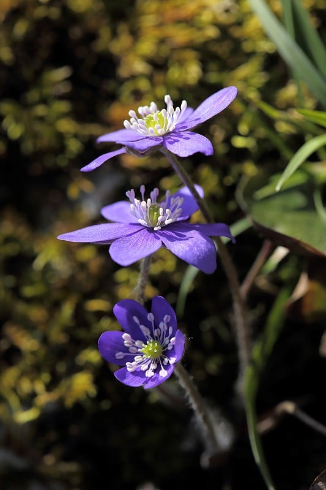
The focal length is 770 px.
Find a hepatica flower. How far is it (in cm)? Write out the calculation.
Location: (154, 229)
Edge pixels: (59, 236), (231, 234)
Size in pixels = √((231 − 59)² + (236 − 234)²) = 172 px
Real size ≈ 2.6 cm
Depth = focal length × real size ÷ size in pixels = 770 × 2.6 ÷ 172 = 11.6 cm
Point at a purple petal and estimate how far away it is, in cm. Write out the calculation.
Location: (101, 233)
Edge pixels: (57, 237), (142, 227)
Size in pixels = √((142 − 57)² + (237 − 227)²) = 86 px
Real size ≈ 1.3 cm
Depth = focal length × real size ÷ size in pixels = 770 × 1.3 ÷ 86 = 11.6 cm
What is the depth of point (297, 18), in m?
0.154
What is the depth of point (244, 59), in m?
0.174
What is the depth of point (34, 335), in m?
0.168
